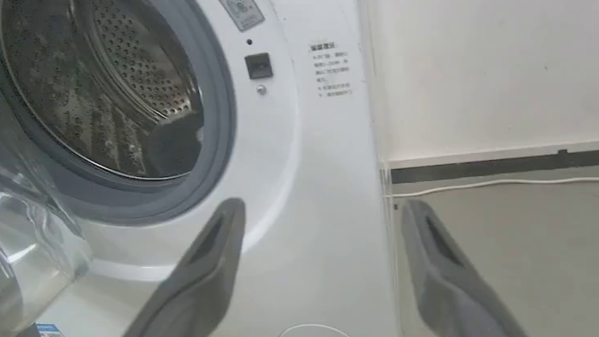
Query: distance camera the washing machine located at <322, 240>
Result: about 431 millimetres
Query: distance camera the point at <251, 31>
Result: about 350 millimetres
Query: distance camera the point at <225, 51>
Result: about 364 millimetres
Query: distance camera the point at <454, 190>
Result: about 928 millimetres
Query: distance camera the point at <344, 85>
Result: about 338 millimetres
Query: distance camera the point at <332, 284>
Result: about 466 millimetres
